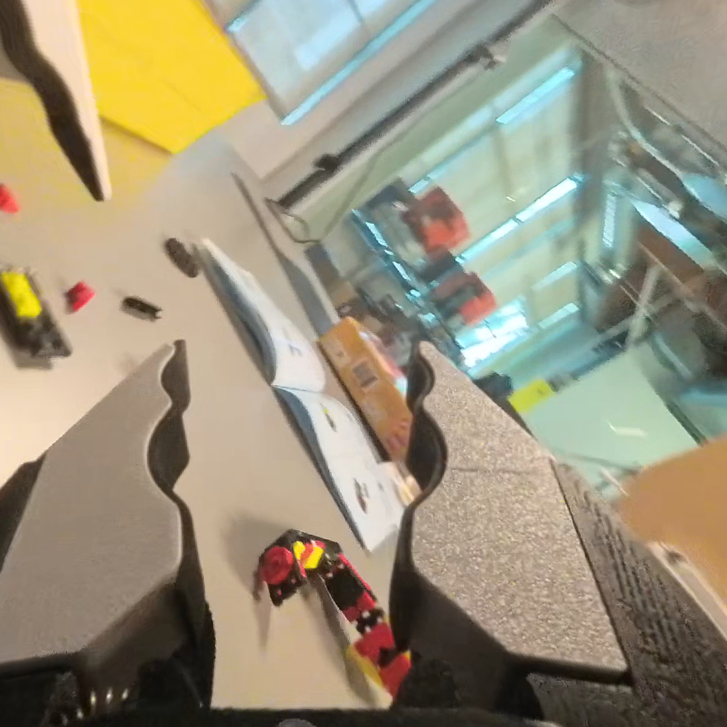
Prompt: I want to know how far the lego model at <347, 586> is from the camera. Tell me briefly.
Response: In camera coordinates, the lego model at <347, 586> has a depth of 258 mm.

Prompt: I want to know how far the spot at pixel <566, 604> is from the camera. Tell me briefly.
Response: In camera coordinates, the spot at pixel <566, 604> has a depth of 70 mm.

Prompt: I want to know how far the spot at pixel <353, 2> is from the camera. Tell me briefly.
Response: In camera coordinates, the spot at pixel <353, 2> has a depth of 3204 mm.

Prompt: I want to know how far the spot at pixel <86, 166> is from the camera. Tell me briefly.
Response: In camera coordinates, the spot at pixel <86, 166> has a depth of 174 mm.

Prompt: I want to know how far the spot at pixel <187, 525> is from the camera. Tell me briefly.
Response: In camera coordinates, the spot at pixel <187, 525> has a depth of 76 mm.

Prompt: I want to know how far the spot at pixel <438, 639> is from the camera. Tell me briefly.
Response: In camera coordinates, the spot at pixel <438, 639> has a depth of 70 mm.

